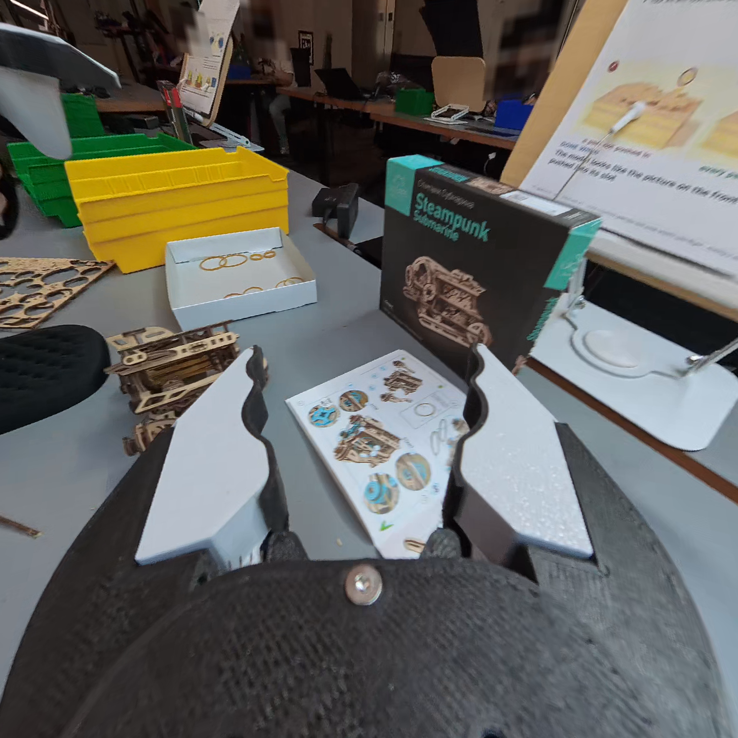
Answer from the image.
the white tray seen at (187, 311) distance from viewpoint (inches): 14
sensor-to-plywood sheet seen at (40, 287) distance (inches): 16
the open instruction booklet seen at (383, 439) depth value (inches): 10
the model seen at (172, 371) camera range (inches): 10
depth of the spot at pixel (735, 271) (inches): 8
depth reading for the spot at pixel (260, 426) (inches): 4
